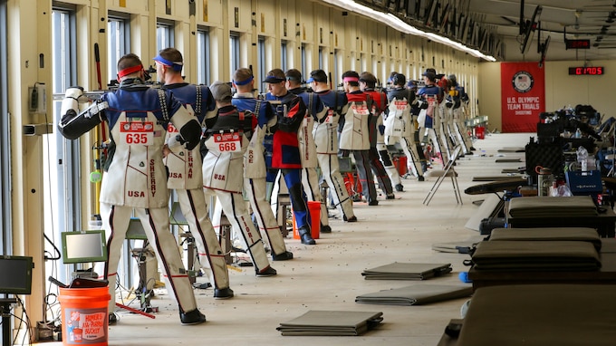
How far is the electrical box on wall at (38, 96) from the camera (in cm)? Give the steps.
Edge pixels: (37, 82), (37, 113)
True span ≈ 20.8 cm
Span in pixels = 113 - 82 = 31 px
Focal length ≈ 1870 px
Depth = focal length · true span / span in pixels = 1870 · 20.8 / 31 = 1254.7 cm
